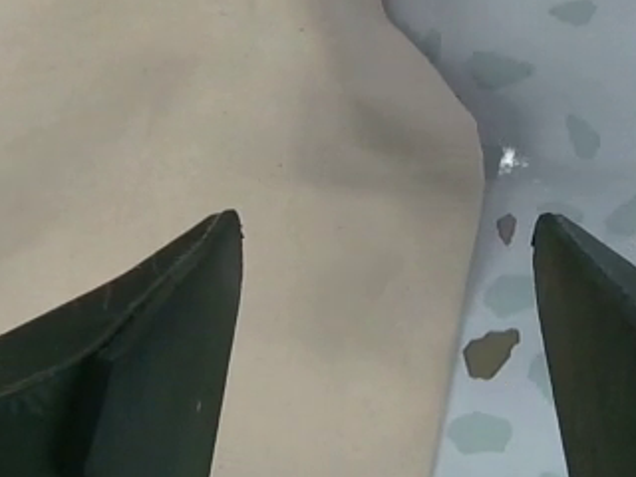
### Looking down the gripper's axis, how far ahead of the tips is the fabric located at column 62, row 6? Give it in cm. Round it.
Approx. 5 centimeters.

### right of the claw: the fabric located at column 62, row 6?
No.

